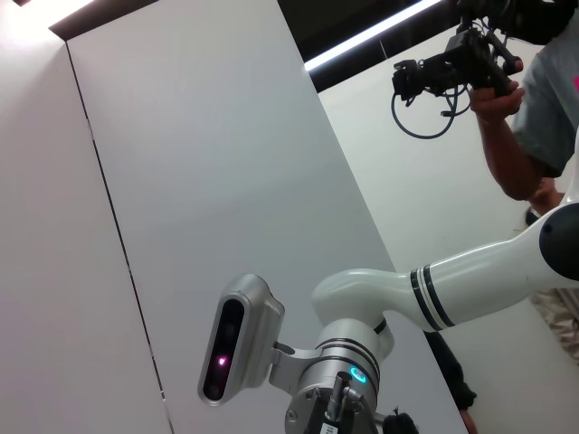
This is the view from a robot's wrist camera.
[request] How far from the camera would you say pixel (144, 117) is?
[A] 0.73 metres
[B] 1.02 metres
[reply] B
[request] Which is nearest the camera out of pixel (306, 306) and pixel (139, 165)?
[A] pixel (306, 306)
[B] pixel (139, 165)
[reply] A
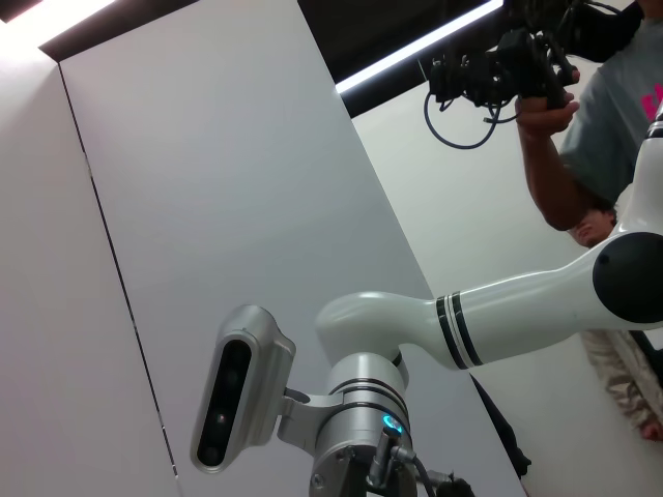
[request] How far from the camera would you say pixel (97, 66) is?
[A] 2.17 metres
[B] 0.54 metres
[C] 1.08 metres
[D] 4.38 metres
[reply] C
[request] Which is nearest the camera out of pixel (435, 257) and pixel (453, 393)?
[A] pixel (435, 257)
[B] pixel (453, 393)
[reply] B
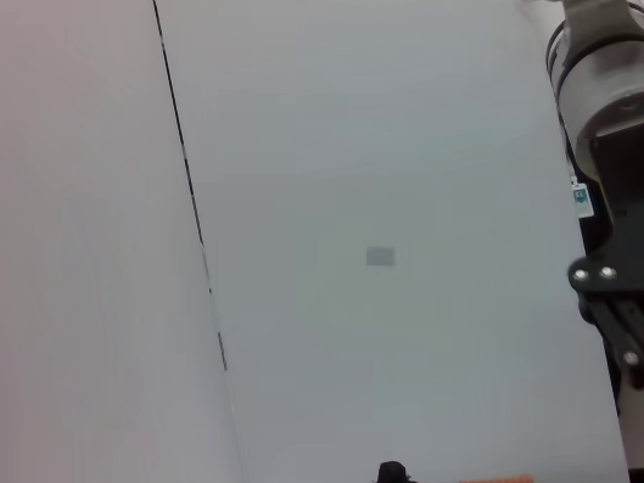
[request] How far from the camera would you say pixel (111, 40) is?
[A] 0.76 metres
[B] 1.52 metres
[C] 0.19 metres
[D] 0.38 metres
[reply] A
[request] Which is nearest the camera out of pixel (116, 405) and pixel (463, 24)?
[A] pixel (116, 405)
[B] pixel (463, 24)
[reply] A
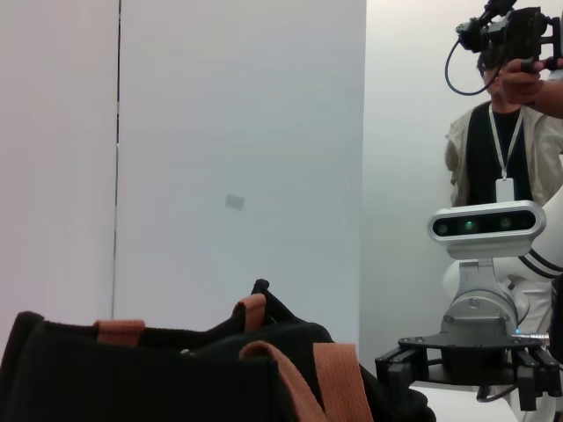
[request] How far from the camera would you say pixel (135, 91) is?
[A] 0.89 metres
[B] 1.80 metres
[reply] A
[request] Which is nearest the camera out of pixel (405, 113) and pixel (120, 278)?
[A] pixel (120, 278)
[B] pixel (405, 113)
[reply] A
